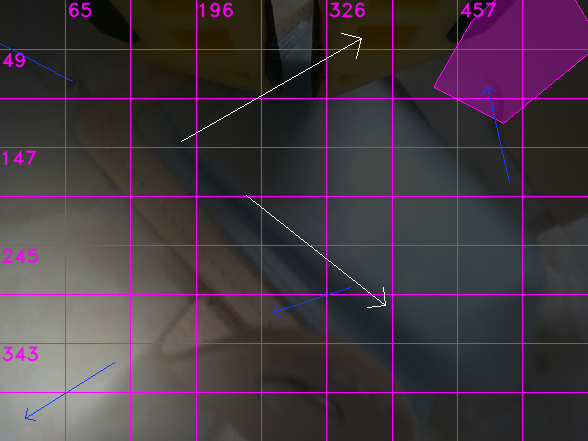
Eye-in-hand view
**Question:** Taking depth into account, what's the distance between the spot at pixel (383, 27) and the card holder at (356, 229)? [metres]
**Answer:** 0.044 metres.

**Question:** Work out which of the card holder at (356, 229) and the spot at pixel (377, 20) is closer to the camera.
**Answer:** The spot at pixel (377, 20).

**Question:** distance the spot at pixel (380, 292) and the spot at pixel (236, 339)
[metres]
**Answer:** 0.035 metres.

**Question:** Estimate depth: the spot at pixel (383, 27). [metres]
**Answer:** 0.071 metres.

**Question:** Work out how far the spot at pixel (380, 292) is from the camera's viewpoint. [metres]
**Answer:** 0.086 metres.

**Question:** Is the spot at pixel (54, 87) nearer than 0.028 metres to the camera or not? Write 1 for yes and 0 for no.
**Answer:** 0

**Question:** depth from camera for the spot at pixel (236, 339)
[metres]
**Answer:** 0.075 metres.

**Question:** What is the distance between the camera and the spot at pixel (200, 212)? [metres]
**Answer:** 0.077 metres.

